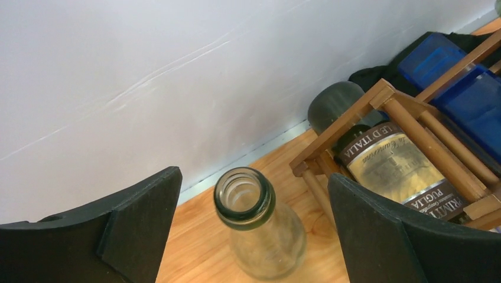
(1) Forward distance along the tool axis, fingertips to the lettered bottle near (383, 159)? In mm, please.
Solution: 63 mm.
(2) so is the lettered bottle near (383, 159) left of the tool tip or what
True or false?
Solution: False.
